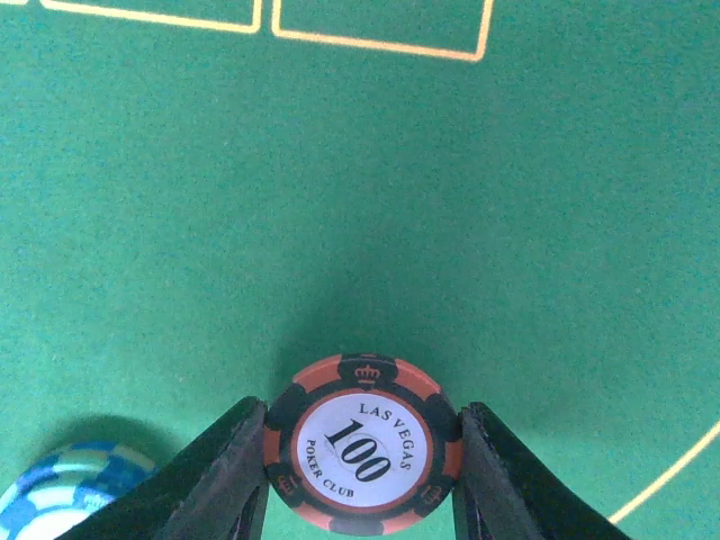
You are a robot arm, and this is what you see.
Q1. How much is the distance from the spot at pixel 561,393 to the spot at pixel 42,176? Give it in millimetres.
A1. The distance is about 126 millimetres.

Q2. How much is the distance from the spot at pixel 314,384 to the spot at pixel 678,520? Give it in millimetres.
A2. The distance is about 102 millimetres.

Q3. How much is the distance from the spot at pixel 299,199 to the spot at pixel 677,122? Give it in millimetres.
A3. The distance is about 81 millimetres.

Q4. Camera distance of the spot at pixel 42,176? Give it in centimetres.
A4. That's 9.3 centimetres.

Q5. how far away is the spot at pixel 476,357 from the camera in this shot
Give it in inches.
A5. 4.0 inches or so.

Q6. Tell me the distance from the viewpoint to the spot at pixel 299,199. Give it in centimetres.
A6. The spot at pixel 299,199 sits about 9.4 centimetres away.

